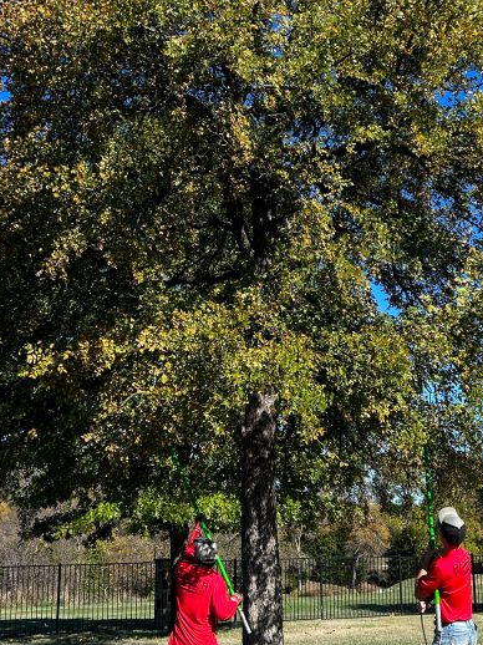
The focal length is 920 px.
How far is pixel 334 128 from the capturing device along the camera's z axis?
8.70 metres

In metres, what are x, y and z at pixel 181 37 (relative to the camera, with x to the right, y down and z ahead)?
(-0.52, -2.43, 7.78)

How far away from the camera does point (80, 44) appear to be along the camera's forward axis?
795 cm

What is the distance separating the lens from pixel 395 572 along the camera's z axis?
3498cm

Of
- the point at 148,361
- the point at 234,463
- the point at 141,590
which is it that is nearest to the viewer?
the point at 148,361

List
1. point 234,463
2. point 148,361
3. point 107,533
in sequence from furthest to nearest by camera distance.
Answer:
point 107,533, point 234,463, point 148,361

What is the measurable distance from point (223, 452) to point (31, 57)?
625cm

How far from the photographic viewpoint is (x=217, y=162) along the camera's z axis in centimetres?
865

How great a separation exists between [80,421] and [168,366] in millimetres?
1966

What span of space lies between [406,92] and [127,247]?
9.77 ft

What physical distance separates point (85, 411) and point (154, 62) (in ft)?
10.8

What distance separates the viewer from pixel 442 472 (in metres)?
10.4

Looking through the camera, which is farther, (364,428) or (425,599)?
(364,428)

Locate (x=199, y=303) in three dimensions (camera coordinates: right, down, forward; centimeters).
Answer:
(-36, -17, 811)

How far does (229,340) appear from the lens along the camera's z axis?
7383 millimetres

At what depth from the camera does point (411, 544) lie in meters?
36.6

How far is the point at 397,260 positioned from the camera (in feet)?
28.5

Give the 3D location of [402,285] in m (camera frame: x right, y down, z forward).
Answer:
(1.75, -0.40, 9.86)

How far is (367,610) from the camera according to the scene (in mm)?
28362

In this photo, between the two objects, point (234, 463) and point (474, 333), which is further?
point (234, 463)

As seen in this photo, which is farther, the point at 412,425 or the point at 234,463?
the point at 234,463

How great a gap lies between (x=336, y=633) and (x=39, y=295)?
637 inches

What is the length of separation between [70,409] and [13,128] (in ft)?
9.50
